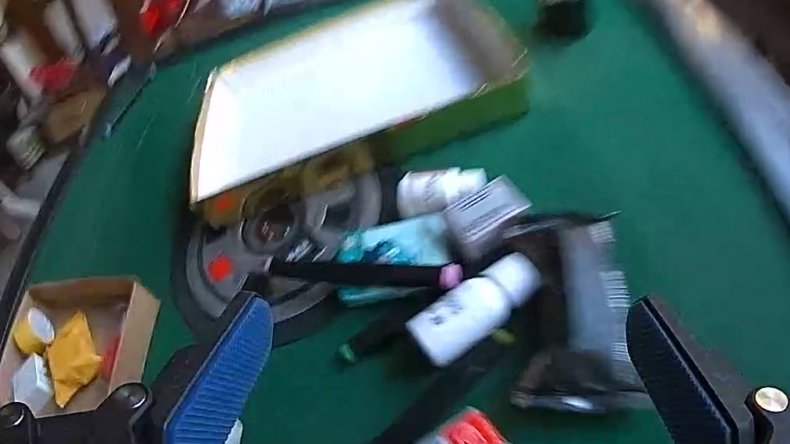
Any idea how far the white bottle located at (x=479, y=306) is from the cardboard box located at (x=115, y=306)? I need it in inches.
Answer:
About 13.2 in.
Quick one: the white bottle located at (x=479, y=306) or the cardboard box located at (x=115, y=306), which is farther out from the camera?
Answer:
The cardboard box.
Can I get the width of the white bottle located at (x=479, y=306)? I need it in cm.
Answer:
About 3.3 cm.
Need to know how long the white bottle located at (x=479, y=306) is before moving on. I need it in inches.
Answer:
About 3.2 in.
